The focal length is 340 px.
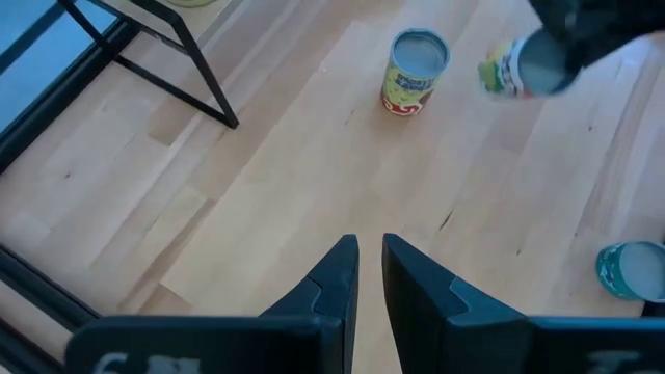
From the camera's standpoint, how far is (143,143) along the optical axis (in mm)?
413

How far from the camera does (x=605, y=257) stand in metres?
0.373

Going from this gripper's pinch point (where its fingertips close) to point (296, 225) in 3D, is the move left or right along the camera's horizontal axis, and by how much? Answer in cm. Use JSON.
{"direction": "left", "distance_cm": 5.4}

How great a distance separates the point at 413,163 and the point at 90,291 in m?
0.392

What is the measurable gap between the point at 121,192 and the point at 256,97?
7.84 inches

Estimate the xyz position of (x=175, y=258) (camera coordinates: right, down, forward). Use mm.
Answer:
(-179, 76, 374)

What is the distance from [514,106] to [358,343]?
0.355 meters

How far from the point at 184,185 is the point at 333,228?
184 millimetres

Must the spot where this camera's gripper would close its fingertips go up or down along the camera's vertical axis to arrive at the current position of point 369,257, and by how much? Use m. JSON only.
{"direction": "down", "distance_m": 0.056}

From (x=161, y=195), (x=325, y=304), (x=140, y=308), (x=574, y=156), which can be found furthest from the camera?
(x=574, y=156)

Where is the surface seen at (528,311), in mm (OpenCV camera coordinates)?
(212, 133, 366)

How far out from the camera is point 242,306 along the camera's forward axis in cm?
36.1

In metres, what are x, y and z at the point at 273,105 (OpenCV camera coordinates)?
(-0.079, -0.109, 0.433)

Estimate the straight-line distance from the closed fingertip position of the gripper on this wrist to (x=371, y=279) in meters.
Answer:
0.276

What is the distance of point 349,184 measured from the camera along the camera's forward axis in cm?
40.4

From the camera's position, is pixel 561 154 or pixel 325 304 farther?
pixel 561 154

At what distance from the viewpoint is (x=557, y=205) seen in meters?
0.402

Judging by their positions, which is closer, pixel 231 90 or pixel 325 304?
pixel 325 304

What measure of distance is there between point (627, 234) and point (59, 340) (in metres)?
0.638

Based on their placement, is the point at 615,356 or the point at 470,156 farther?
the point at 470,156

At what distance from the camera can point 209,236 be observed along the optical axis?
0.382 meters

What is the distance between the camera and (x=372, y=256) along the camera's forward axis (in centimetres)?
38.0

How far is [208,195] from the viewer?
0.396 meters

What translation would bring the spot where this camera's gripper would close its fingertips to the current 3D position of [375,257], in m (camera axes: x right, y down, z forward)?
(0.035, 0.056, 0.270)

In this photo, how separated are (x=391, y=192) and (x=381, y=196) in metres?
0.013

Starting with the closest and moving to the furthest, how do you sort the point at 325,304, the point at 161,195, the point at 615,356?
1. the point at 615,356
2. the point at 325,304
3. the point at 161,195

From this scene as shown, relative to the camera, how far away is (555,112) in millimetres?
438
